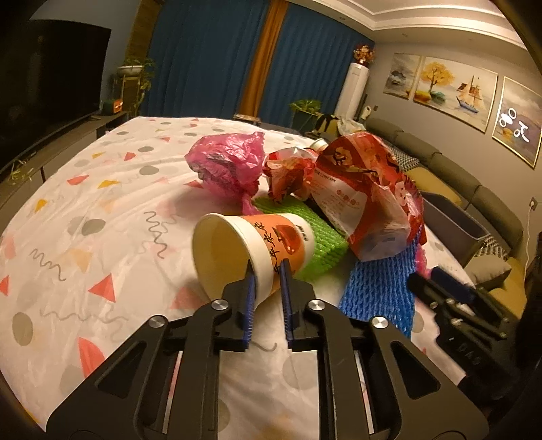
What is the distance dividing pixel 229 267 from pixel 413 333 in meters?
0.205

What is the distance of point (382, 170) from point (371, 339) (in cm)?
18.0

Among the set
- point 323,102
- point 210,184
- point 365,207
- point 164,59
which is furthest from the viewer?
point 323,102

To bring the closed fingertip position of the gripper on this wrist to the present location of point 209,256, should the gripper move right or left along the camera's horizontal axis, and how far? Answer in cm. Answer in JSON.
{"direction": "left", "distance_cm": 4.4}

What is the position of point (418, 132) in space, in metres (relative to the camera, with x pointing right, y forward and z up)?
(1.903, 1.946, 1.056)

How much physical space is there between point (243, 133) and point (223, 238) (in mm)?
480

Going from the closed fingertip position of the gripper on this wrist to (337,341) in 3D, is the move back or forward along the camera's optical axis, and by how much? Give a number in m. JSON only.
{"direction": "back", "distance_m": 0.073}

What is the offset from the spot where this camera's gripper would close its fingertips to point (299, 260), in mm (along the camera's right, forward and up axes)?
(21, 8, 5)

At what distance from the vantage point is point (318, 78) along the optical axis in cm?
280.6

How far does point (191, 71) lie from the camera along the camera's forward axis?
239.2 centimetres

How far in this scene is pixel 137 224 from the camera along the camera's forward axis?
18.5 centimetres

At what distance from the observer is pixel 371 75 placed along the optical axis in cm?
264.6

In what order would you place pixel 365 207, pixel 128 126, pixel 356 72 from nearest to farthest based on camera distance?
pixel 365 207
pixel 128 126
pixel 356 72

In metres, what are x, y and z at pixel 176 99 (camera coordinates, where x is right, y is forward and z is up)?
(-1.426, 2.597, 1.816)

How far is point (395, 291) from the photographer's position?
0.153 metres

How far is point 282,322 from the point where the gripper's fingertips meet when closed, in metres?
0.053

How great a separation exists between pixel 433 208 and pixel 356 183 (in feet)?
1.145

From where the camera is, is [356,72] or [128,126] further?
[356,72]

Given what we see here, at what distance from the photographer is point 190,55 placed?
2227 millimetres

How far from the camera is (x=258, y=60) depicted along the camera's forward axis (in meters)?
2.498

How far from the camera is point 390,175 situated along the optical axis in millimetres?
183

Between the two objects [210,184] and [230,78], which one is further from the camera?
[230,78]

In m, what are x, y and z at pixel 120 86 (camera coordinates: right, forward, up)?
(-1.525, 1.397, 1.341)

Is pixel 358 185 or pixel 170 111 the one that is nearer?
pixel 358 185

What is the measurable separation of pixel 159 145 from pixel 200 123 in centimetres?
22.9

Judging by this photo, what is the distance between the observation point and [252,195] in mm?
251

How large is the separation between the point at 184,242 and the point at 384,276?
0.196 metres
